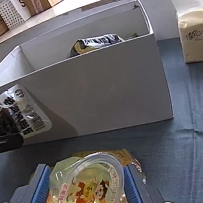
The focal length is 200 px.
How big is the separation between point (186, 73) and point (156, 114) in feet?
0.380

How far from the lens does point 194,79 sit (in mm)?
295

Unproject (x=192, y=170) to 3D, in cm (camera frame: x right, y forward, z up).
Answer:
(9.7, 18.6, -7.0)

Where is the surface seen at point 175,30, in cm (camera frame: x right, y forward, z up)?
(17.4, 42.5, 16.8)

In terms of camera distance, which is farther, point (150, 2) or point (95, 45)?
point (150, 2)

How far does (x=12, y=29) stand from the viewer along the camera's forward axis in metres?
0.775

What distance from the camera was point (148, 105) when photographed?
0.243 m

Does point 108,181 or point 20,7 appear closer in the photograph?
point 108,181

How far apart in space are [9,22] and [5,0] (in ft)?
0.380

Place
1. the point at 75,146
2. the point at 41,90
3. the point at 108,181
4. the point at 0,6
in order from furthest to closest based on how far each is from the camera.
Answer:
the point at 0,6 → the point at 75,146 → the point at 41,90 → the point at 108,181

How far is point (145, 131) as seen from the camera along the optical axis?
0.253 meters

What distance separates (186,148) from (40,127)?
6.92 inches

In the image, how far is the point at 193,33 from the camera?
29.1cm

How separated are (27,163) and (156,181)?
20.0 centimetres

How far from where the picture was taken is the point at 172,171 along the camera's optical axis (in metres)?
0.195

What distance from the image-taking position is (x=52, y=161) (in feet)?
0.888

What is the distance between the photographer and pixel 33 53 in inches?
17.06

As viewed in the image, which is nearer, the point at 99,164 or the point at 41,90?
the point at 99,164

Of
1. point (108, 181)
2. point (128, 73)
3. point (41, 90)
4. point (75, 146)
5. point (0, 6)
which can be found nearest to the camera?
point (108, 181)

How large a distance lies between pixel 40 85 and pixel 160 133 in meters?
0.161

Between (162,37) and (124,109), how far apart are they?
0.922 feet

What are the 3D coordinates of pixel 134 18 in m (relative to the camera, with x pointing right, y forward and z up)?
(0.065, 0.361, 0.161)

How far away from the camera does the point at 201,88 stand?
0.896 ft
